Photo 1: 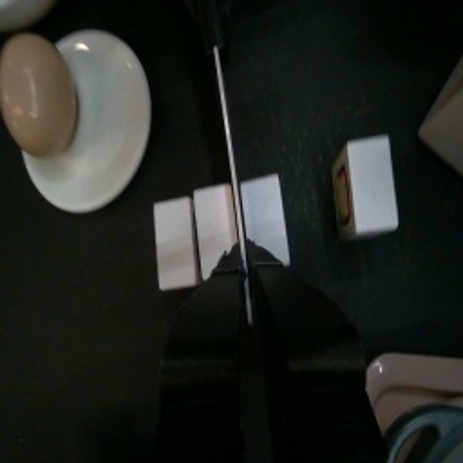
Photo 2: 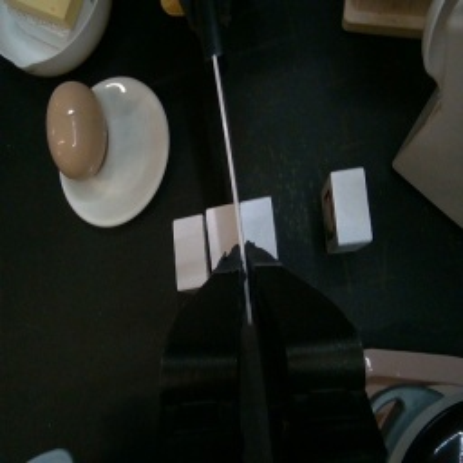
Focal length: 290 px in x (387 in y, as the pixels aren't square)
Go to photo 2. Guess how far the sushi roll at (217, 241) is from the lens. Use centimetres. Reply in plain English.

20.3 centimetres or so.

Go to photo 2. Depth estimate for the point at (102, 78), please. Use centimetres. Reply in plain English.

It's 28.5 centimetres away.

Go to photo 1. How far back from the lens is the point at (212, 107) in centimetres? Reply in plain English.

21.6 centimetres from the camera.

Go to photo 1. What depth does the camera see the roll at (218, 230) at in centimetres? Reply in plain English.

I'd estimate 16.7 centimetres.

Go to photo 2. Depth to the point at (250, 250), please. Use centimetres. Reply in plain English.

The point at (250, 250) sits about 13.4 centimetres away.

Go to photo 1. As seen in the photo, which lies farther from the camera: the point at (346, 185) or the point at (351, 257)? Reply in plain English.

The point at (351, 257) is more distant.

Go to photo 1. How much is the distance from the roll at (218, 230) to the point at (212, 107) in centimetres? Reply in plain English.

Looks like 8.7 centimetres.

